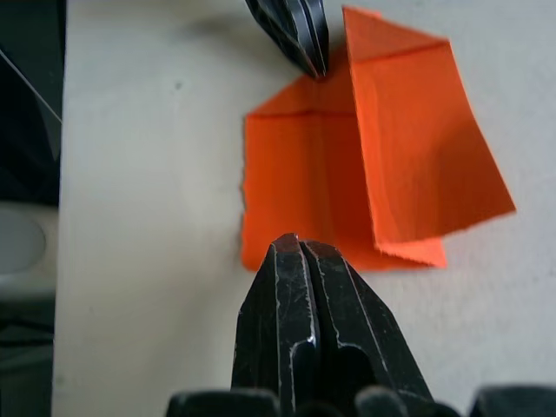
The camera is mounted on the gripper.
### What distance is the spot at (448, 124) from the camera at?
around 12.9 cm

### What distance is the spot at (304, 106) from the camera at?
around 16.3 cm

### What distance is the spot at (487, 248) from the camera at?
around 12.6 cm

